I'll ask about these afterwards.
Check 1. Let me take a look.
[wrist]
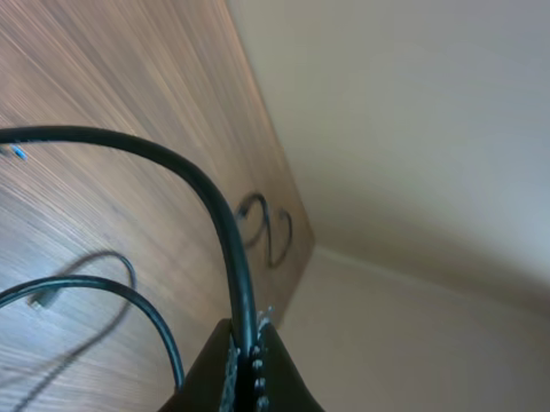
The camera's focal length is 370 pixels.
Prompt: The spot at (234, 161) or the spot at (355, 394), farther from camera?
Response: the spot at (355, 394)

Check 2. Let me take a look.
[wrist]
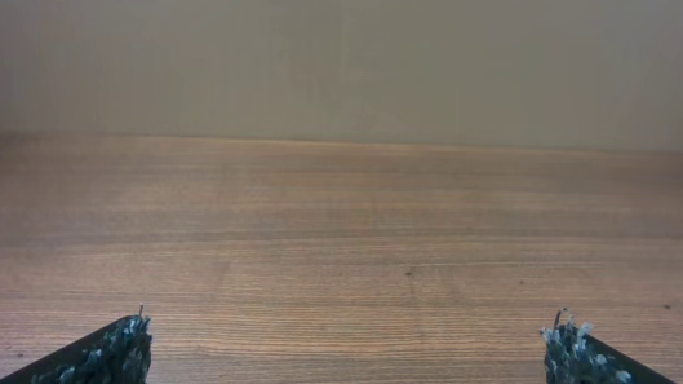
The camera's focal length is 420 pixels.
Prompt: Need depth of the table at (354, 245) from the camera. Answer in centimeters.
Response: approximately 41.3 centimeters

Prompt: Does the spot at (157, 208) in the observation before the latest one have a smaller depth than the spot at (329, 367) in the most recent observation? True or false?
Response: false

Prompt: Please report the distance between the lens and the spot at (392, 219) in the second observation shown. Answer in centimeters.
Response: approximately 45.5 centimeters

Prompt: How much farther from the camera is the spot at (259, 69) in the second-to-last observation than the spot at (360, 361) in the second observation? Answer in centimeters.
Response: 33.3 centimeters

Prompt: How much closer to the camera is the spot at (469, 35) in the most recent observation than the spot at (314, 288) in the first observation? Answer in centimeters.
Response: 53.1 centimeters

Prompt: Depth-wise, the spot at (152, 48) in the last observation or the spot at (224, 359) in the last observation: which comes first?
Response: the spot at (224, 359) in the last observation

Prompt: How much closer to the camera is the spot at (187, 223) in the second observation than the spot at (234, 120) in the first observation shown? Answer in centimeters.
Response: 18.7 centimeters

